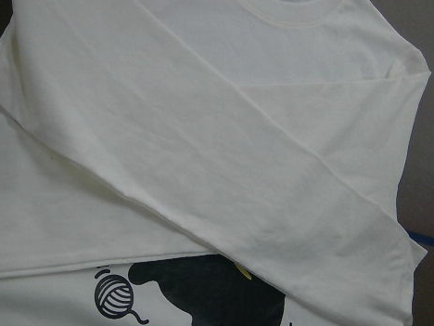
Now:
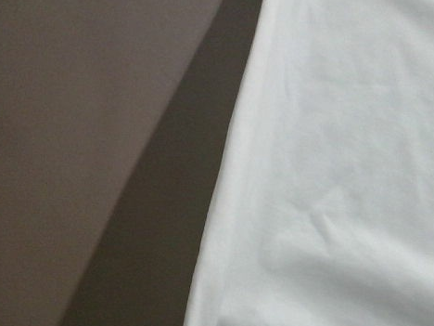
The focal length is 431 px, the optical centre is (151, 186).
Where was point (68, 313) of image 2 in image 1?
out of view
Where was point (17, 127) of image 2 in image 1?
out of view
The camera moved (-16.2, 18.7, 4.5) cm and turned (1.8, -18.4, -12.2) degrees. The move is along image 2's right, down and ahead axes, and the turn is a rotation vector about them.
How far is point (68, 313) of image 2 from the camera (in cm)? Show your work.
Match in image 1: out of view, so can't triangulate
Depth: about 21.2 cm
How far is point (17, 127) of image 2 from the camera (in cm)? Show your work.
Match in image 1: out of view, so can't triangulate
Depth: about 21.6 cm
